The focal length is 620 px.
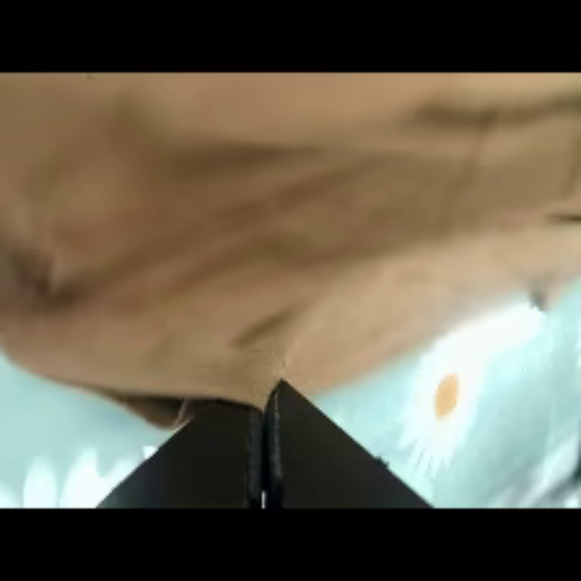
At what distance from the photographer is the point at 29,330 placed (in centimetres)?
23.4

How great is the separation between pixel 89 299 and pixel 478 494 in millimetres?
440

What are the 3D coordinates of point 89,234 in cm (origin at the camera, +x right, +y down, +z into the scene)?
(-7.1, -2.6, 24.6)

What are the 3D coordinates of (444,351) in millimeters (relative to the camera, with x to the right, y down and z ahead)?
(129, 38, 462)

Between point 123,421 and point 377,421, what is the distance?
199mm

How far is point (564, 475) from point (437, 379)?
1.185ft

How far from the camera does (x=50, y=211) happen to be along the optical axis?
233mm

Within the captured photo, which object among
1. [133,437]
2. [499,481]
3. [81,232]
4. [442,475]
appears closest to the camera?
[81,232]

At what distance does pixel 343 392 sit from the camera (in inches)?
15.20

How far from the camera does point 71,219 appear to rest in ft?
0.787

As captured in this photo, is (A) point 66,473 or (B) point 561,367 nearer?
(A) point 66,473

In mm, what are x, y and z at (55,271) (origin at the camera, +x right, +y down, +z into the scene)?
(-82, -11, 238)

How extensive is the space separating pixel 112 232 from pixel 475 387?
36.2 centimetres

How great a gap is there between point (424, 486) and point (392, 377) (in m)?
0.119

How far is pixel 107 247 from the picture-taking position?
0.251 m

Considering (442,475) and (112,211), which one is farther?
(442,475)

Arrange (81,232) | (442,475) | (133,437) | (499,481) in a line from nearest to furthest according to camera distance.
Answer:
1. (81,232)
2. (133,437)
3. (442,475)
4. (499,481)

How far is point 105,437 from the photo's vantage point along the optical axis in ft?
0.892

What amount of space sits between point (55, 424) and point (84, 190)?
9.5 centimetres

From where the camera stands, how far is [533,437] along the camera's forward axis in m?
0.623

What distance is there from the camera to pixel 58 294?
0.239 metres

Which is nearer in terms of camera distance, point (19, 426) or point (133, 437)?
point (19, 426)

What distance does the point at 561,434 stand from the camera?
682 mm
